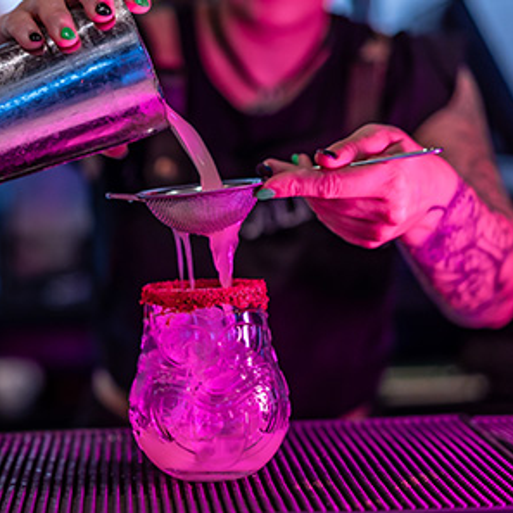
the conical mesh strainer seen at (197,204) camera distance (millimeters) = 938
